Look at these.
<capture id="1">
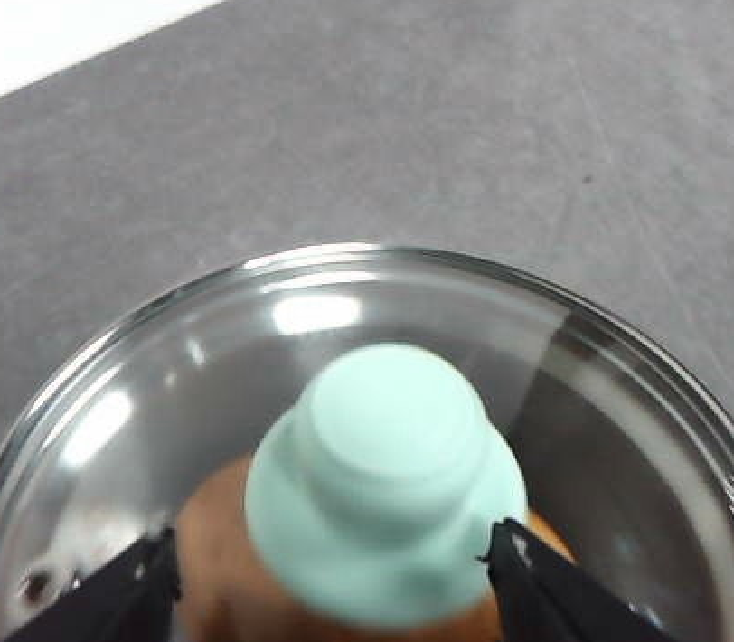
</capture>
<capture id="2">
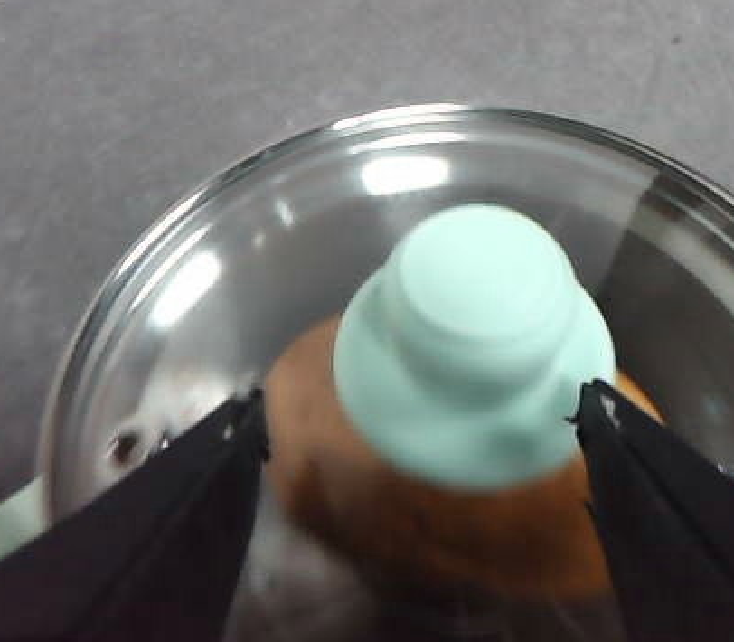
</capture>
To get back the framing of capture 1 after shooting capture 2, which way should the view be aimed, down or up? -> up
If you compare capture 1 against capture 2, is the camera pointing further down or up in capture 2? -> down
